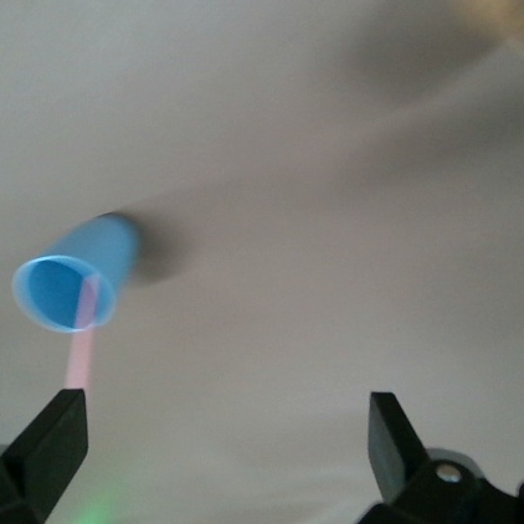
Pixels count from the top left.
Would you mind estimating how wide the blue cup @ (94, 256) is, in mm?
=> 86
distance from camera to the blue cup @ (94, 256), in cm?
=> 41.7
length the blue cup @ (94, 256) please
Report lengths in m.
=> 0.124
